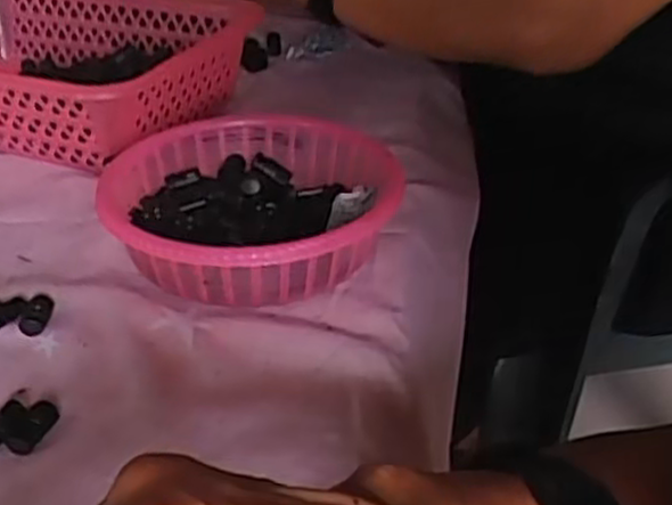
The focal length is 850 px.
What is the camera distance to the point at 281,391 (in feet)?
1.303

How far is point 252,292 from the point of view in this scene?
17.13 inches

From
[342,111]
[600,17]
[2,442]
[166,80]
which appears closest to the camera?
[2,442]

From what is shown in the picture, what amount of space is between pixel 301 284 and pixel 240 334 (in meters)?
0.041

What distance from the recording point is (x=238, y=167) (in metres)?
0.541

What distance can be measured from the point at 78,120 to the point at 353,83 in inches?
10.60

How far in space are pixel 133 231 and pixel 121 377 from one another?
0.077m

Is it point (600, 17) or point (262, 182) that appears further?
point (600, 17)

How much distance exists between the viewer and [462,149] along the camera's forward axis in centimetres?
64.1

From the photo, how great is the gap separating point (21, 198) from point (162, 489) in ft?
1.387

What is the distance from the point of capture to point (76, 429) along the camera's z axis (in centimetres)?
37.5

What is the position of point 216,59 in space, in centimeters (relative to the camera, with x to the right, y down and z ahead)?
(-8.7, -13.9, 62.4)

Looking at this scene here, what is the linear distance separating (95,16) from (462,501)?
0.593 meters

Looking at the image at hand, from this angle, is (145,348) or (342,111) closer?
(145,348)

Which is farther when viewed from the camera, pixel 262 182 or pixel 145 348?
pixel 262 182

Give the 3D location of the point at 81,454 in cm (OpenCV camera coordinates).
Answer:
(-11.3, 9.0, 36.3)

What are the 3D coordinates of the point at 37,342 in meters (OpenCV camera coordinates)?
(-0.154, 0.046, 0.421)

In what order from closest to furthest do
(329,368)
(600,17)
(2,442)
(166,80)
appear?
(2,442), (329,368), (166,80), (600,17)

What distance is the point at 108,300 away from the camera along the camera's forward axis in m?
0.447

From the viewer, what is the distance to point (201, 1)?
2.245ft

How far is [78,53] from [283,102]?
189 millimetres

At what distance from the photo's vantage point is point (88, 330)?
0.427 meters

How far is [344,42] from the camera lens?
2.555 ft
